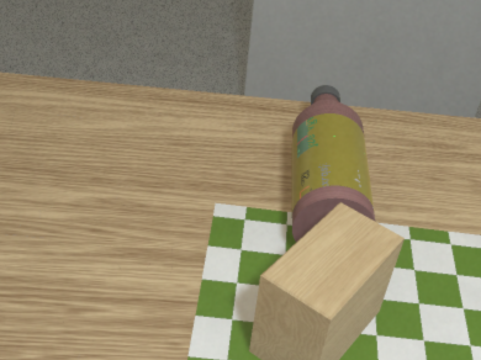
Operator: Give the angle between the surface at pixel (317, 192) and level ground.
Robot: about 32°
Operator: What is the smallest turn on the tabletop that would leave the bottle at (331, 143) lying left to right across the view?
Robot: about 87°
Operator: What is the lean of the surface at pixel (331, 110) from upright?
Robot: about 85°
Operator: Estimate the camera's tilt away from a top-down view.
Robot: about 50°
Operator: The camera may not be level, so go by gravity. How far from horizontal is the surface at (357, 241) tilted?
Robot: about 0°
